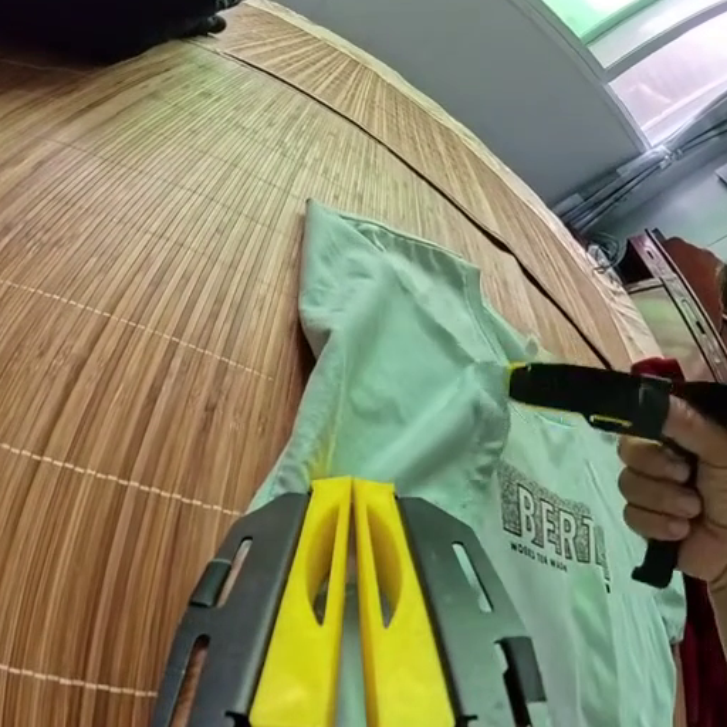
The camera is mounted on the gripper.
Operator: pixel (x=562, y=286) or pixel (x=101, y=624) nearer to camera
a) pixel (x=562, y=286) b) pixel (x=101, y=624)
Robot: b
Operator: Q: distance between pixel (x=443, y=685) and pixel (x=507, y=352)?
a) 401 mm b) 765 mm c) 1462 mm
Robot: a
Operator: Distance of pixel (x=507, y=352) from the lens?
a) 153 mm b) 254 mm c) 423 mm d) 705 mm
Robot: c
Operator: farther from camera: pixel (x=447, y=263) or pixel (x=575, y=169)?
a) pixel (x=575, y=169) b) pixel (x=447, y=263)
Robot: a
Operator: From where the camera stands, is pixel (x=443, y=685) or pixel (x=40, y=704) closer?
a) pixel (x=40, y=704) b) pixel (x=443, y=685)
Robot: b
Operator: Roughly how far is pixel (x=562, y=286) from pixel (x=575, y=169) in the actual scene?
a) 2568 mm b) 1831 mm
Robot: b
